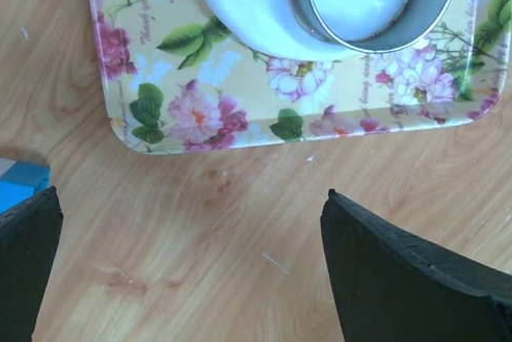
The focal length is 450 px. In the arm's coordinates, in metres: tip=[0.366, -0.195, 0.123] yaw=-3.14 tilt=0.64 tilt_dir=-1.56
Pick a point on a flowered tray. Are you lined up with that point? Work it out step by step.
Flowered tray: at (200, 95)
Spot straight below the gripper: (191, 133)
Gap right in the image ≈ 0.005 m
Gap up in the image ≈ 0.020 m
Image right, in the arm's axes = (cos(yaw), sin(yaw)) = (cos(-3.14), sin(-3.14)) = (-1.000, -0.002)
Image up, in the arm's axes = (-sin(yaw), cos(yaw)) = (0.002, -1.000)
Move = gap right × image right + gap up × image up = 0.005 × (-1.000, -0.002) + 0.020 × (0.002, -1.000) = (-0.005, -0.020) m
Target = tip + move = (0.366, -0.195) + (-0.005, -0.020) = (0.361, -0.215) m
Distance to move = √((-0.005)² + (-0.020)²) = 0.021 m
Lined up (within 0.02 m)? 0.021 ≥ 0.02, so no
